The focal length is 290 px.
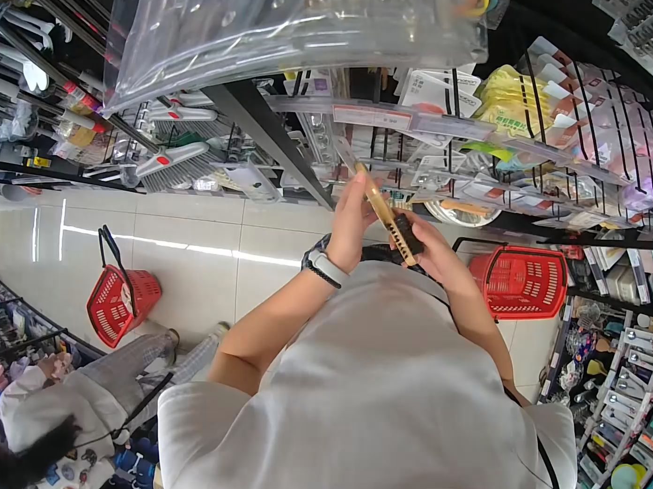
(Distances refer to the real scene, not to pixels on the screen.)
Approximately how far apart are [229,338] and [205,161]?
58.5 cm

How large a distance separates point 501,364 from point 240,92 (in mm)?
928

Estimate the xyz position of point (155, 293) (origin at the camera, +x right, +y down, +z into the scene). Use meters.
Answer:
(-1.063, 0.293, 1.536)

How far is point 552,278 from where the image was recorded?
1133 millimetres

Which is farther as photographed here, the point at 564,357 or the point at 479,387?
the point at 564,357

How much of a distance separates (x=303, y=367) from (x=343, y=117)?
287mm

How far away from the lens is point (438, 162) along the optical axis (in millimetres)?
594

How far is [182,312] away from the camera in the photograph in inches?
65.32

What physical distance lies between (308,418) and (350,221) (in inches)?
9.39

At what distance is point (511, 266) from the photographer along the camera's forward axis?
1427 millimetres

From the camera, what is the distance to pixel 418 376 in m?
0.224

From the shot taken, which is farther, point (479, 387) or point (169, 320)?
point (169, 320)

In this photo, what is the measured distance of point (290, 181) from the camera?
1325 millimetres

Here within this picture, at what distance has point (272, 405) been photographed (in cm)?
19.8

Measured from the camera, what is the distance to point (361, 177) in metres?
0.364

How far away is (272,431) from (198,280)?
5.395ft

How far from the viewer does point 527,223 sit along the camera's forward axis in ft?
3.894

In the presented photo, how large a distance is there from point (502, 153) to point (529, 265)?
1.240 m

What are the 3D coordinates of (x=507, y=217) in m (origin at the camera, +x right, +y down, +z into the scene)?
(0.861, -0.135, 1.180)

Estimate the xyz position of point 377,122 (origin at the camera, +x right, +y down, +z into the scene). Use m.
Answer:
(0.060, -0.151, 0.326)
